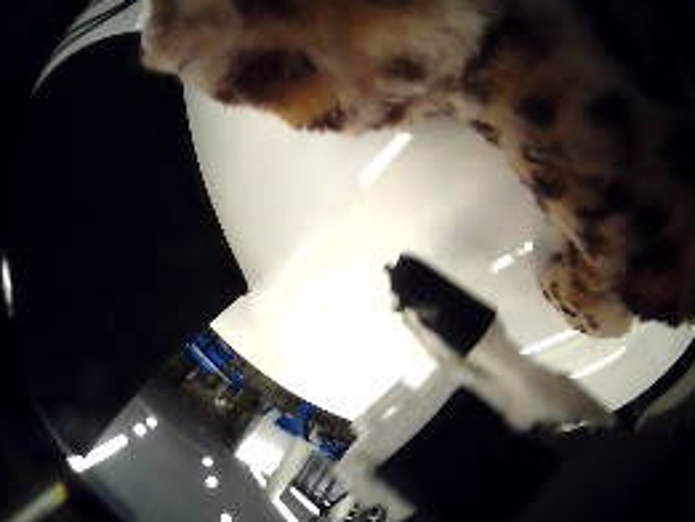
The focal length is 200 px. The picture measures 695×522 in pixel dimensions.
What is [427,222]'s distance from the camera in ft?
0.25

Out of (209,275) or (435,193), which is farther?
(209,275)

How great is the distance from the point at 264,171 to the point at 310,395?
0.37 m

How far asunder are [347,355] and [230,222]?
14.8 cm

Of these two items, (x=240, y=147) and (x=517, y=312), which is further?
(x=240, y=147)

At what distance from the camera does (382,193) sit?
78mm

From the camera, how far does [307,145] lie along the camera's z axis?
0.08m

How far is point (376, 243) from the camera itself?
0.304 feet

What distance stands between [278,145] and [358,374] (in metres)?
0.20

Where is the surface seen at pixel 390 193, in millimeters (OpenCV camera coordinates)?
(17, -27, 76)

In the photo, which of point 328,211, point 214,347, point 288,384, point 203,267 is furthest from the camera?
point 214,347

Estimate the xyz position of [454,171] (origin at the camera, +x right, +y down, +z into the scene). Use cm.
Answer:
(3.7, -3.1, 6.0)

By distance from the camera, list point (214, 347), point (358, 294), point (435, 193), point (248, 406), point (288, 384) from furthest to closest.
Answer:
1. point (248, 406)
2. point (214, 347)
3. point (288, 384)
4. point (358, 294)
5. point (435, 193)

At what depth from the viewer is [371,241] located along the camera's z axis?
94mm

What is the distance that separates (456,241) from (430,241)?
1.1cm

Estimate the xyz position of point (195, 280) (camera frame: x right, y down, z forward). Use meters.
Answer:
(-0.121, 0.018, 0.138)

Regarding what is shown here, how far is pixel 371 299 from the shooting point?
4.57 inches

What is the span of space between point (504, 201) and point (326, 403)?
15.24 inches

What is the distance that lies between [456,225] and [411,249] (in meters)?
0.02

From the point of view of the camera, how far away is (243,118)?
0.09 meters

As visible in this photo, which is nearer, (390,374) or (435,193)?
(435,193)

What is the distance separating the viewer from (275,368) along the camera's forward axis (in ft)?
1.06

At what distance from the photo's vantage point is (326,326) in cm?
15.7
